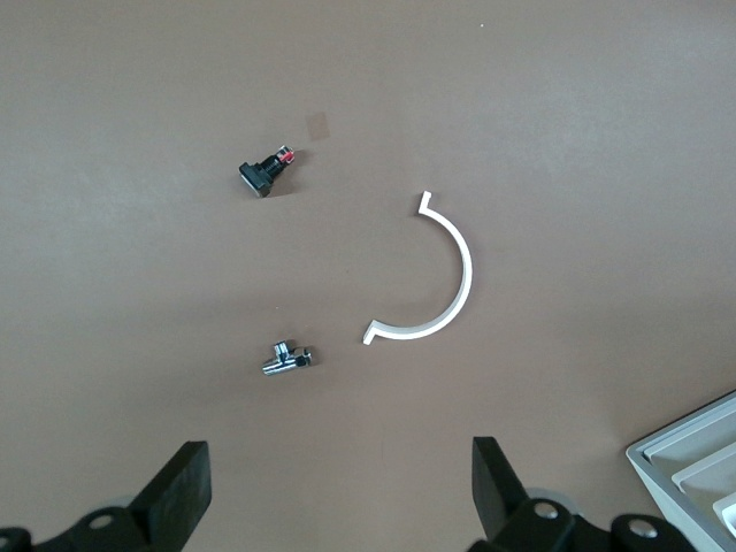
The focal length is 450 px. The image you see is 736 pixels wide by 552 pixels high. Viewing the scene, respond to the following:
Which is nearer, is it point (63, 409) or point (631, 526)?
point (631, 526)

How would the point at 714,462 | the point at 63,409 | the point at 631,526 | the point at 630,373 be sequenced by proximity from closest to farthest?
the point at 631,526 < the point at 714,462 < the point at 630,373 < the point at 63,409

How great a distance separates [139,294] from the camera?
56.0 centimetres

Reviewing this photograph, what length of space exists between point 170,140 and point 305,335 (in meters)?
0.283

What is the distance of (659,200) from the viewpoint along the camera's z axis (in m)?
0.512

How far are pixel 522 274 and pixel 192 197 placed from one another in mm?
408

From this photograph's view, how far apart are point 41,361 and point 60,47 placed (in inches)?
15.31

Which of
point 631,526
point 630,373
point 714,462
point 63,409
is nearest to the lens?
point 631,526

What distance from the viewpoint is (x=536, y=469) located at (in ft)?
1.901

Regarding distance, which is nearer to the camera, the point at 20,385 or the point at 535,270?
the point at 535,270

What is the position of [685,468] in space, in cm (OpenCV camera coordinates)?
(33.8, 20.2, 47.5)

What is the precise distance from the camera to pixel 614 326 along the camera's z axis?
54.2 cm

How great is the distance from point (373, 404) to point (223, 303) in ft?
0.751

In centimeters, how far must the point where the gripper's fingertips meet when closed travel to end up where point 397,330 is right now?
38.3

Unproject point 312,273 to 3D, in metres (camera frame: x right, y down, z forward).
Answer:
(-0.072, -0.010, 0.545)

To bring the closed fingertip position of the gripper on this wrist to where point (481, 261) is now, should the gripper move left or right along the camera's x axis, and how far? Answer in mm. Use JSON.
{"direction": "right", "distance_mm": 142}

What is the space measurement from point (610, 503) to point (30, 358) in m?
0.787

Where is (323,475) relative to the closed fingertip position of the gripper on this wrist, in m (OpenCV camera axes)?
(-0.054, 0.198, 0.430)

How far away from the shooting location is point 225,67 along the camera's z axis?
0.507m

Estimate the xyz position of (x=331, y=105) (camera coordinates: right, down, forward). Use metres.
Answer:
(-0.046, -0.202, 0.510)

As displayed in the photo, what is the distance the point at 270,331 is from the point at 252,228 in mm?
131

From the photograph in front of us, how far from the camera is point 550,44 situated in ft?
1.600

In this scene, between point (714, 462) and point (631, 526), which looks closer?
point (631, 526)

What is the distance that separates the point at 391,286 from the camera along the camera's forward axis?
544 millimetres

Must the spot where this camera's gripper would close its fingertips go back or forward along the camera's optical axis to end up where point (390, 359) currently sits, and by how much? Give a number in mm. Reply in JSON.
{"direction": "forward", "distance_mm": 397}

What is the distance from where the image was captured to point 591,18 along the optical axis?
0.481 metres

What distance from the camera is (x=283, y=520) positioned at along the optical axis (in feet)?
2.002
